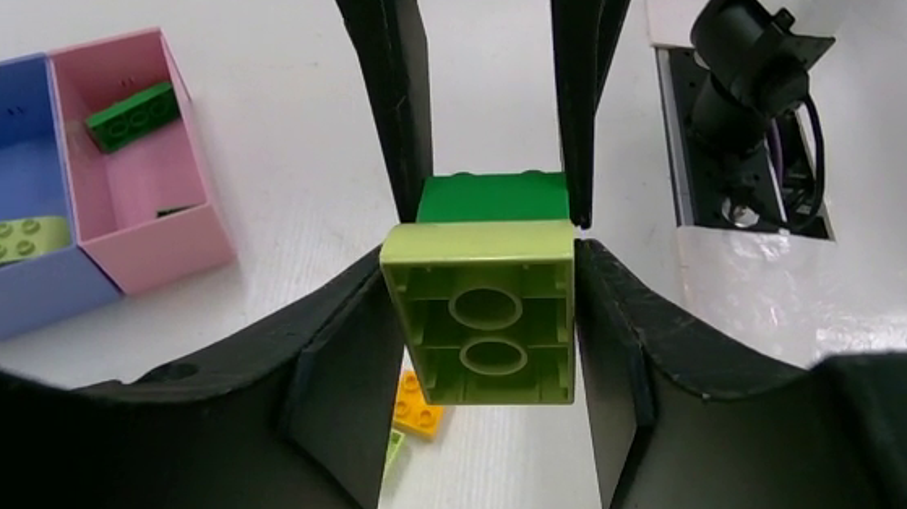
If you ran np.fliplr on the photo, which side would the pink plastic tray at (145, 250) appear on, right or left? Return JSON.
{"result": "right"}
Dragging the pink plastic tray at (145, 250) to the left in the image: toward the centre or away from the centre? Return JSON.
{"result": "away from the centre"}
